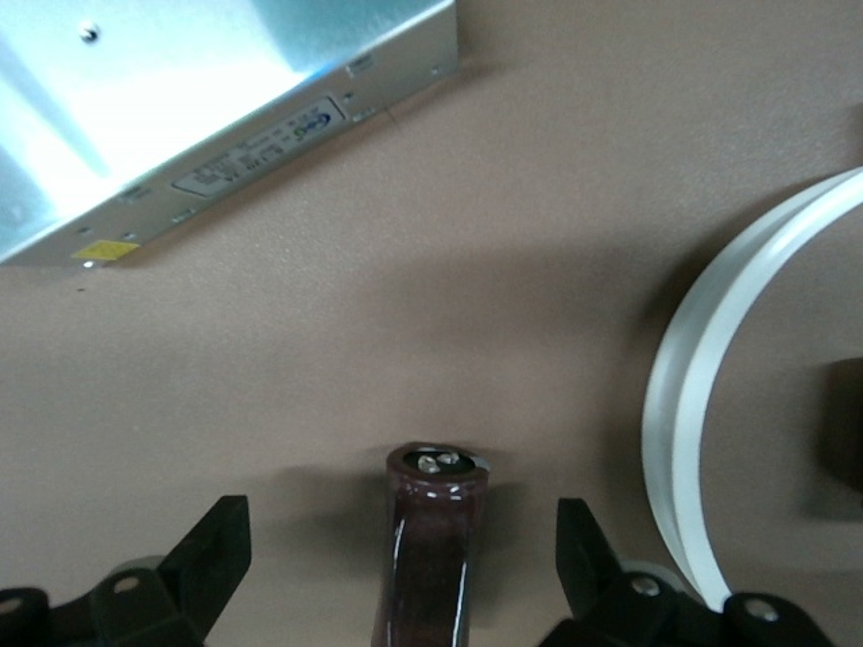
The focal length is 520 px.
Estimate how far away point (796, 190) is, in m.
0.153
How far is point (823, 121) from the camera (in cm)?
15.0
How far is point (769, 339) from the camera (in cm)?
15.7
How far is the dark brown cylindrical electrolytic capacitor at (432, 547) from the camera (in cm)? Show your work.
Physical size ≈ 2.3 cm
Endpoints: (388, 544), (470, 550)
Size in the image = √((470 − 388)² + (550 − 544)²) = 82 px
Depth = focal length × physical size ÷ size in the image = 520 × 2.3 ÷ 82 = 14.6 cm
